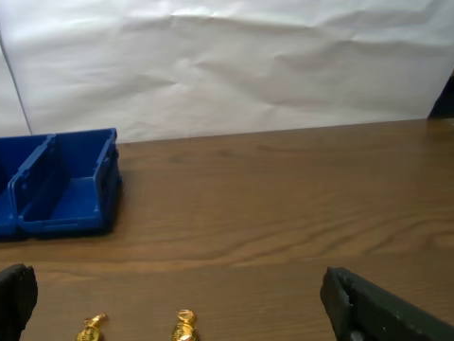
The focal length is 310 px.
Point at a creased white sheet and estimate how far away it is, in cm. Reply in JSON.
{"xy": [165, 69], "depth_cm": 54.0}
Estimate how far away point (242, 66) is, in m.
0.55
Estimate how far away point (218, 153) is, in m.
0.56
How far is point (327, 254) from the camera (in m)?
0.33
